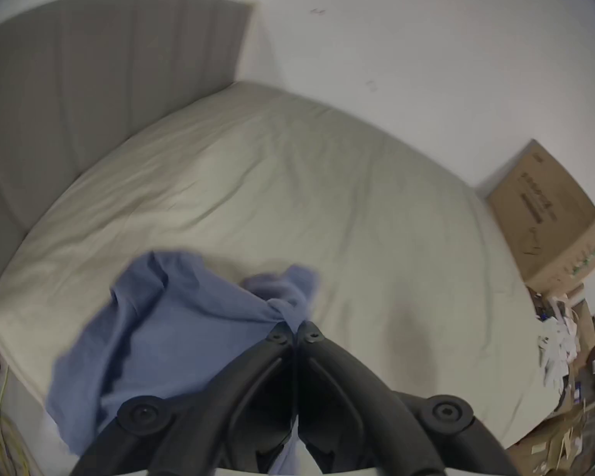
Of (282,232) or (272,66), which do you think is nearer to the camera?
(282,232)

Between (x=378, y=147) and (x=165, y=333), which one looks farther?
(x=378, y=147)

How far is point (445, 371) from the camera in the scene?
27.9cm

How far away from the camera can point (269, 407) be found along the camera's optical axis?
2.73 inches

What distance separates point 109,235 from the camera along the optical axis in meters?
0.24

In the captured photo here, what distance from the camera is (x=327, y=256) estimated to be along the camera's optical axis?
348mm

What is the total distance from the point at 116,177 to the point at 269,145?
343mm

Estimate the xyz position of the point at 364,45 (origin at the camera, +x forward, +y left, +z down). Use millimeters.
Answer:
(629, -274, -767)

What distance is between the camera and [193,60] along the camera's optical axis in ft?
1.44

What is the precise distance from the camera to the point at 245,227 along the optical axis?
0.33 m

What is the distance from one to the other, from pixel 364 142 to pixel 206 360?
74.6 cm

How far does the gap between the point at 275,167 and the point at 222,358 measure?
368 millimetres

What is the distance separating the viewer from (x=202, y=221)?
0.31 metres

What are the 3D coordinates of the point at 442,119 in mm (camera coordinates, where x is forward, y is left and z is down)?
(763, -665, -536)

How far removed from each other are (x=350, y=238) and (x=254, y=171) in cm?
22.7

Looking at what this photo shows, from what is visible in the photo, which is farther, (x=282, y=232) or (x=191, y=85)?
(x=191, y=85)

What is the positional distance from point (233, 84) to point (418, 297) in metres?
0.97

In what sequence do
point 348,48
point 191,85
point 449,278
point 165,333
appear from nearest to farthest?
point 165,333
point 449,278
point 191,85
point 348,48

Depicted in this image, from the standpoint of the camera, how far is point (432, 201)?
0.61 meters

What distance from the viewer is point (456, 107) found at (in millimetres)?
698

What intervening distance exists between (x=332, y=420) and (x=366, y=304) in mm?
270

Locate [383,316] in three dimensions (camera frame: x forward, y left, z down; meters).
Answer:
(0.312, -0.134, 0.123)

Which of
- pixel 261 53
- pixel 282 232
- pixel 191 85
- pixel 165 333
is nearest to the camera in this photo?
pixel 165 333
